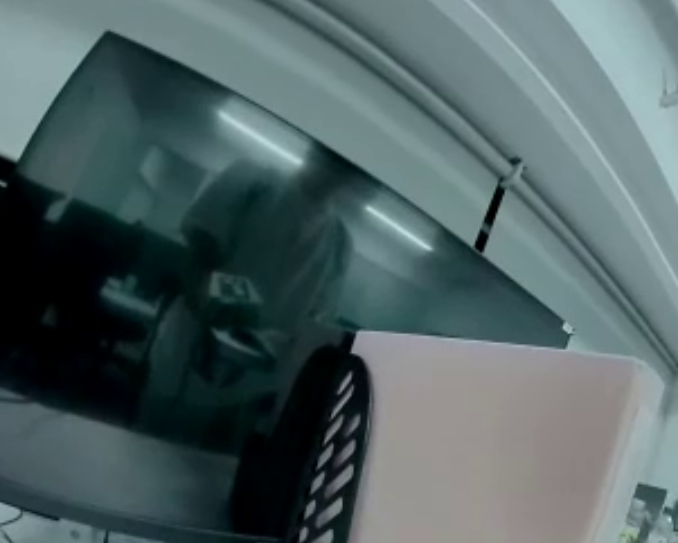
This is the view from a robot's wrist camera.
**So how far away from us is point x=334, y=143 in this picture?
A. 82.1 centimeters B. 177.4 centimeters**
A

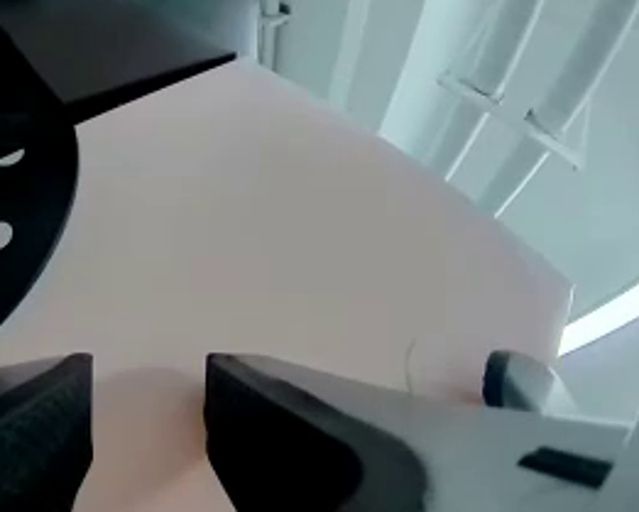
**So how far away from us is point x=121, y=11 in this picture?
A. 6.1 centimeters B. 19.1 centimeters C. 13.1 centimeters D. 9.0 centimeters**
C

